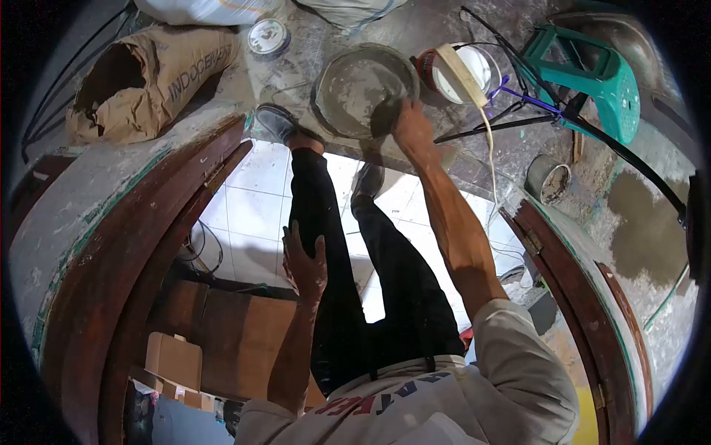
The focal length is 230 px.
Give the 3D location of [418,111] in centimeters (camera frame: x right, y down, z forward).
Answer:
(13.2, -25.3, 44.0)

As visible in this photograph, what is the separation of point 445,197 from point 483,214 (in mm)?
1054

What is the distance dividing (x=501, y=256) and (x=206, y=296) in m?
2.110

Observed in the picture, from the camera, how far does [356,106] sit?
64.5cm

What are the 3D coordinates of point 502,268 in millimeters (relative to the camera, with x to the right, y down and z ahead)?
(1209, 343, 1604)

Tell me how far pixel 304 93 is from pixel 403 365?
0.847 m

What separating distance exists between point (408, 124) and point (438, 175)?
0.129 metres

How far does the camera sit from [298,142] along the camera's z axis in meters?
0.690

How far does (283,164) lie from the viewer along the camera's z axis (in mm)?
945

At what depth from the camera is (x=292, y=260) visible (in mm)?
515

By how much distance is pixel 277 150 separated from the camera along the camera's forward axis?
0.901m

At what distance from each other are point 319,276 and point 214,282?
4.394ft

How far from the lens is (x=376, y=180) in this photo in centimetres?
98.7

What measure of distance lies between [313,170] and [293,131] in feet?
0.499

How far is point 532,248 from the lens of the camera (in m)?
0.789

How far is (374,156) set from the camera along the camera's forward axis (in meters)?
0.830

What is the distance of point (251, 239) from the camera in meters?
1.221

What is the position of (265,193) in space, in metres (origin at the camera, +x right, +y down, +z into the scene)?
(-0.446, -0.166, 1.037)
